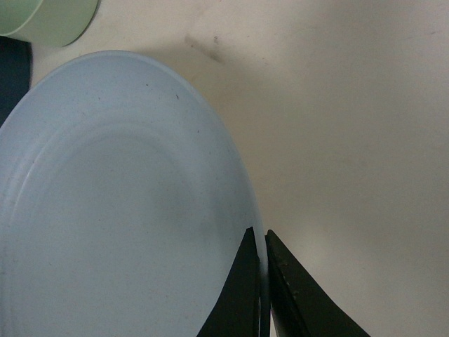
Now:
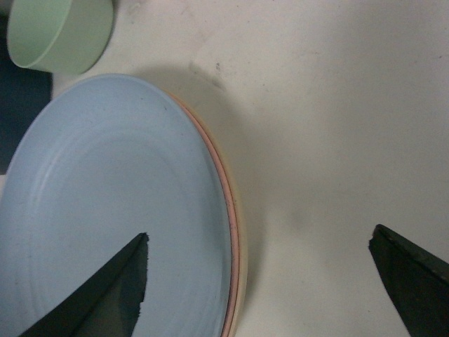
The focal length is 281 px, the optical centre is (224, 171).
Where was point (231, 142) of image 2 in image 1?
[231, 114]
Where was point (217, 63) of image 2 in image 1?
[215, 36]
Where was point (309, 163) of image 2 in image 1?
[308, 134]
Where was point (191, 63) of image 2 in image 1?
[187, 36]
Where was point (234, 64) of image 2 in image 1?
[233, 38]
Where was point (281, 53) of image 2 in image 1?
[281, 27]
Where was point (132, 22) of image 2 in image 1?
out of view
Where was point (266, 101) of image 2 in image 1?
[266, 74]
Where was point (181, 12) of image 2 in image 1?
out of view
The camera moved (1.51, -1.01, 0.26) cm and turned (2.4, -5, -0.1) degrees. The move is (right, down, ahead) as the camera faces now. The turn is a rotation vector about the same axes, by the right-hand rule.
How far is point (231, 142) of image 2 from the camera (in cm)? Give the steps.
In image 1: (231, 114)
Lens distortion: small
Without the rotation = (231, 114) rotated by (-2.4, 5, 0.1) degrees = (256, 126)
Parallax in x = 256 - 231 = 25 px
Pixels from centre = 256 - 224 = 32 px
Depth = (focal length * move right - pixels from centre * move ahead) / parallax = (281 * 1.51 - 32 * 0.26) / 25 = (424.31 - 8.32) / 25 = 415.99 / 25 = 16.6 cm
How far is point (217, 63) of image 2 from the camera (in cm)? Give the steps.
In image 1: (215, 36)
Lens distortion: small
Without the rotation = (215, 36) rotated by (-2.4, 5, 0.1) degrees = (240, 50)
Parallax in x = 240 - 217 = 23 px
Pixels from centre = 240 - 224 = 16 px
Depth = (focal length * move right - pixels from centre * move ahead) / parallax = (281 * 1.51 - 16 * 0.26) / 23 = (424.31 - 4.16) / 23 = 420.15 / 23 = 18.3 cm
